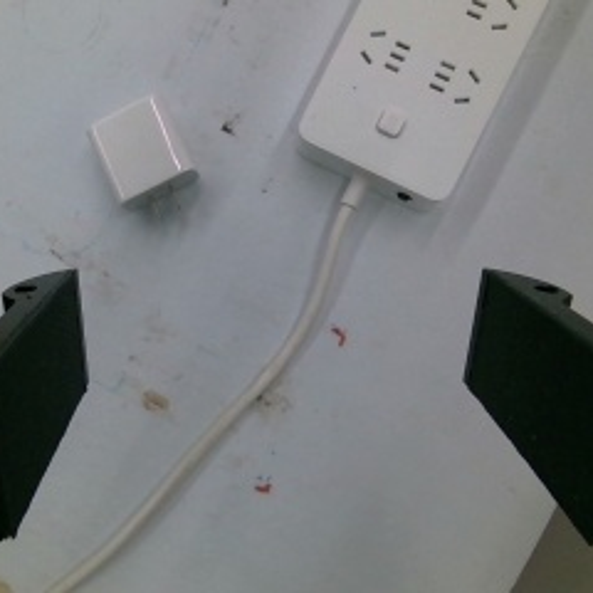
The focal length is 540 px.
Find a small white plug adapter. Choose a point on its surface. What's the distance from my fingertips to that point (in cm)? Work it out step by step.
Where the fingertips would meet: pixel (275, 332), depth ~ 11.4 cm
Small white plug adapter: pixel (139, 149), depth ~ 29.1 cm
Ahead = object depth - fingertip depth = 29.1 - 11.4 = 17.7 cm
Right of the fingertips ~ -5.9 cm
Down from the fingertips ~ -8.7 cm
Straight-line distance = sqrt(ahead**2 + right**2 + down**2) = sqrt(17.7**2 + (-5.9)**2 + (-8.7)**2) = 20.6 cm
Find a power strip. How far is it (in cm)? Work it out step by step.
Location: (421, 67)
Edges: (340, 35), (493, 112)
Span in pixels = sqrt((493 - 340)**2 + (112 - 35)**2) = 171 px
Physical span ~ 8.8 cm
Depth = focal length * physical span / span in pixels = 540 * 8.8 / 171 = 27.8 cm
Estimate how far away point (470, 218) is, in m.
0.299
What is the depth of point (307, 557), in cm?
30.1
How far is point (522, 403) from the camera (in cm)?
9.4
